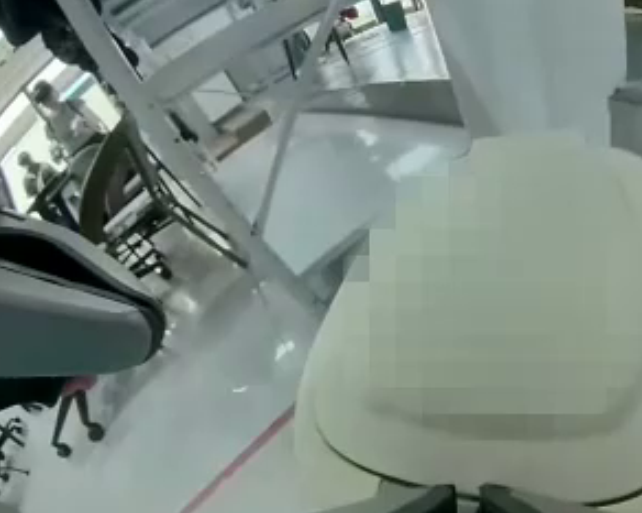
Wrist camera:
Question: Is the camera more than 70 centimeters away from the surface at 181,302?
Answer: yes

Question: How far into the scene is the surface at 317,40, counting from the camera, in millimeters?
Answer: 520

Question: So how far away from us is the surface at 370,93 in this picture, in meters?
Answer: 1.186

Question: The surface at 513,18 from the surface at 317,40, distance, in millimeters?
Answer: 296

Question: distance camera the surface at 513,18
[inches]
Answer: 13.7

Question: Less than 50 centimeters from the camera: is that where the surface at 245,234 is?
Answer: no

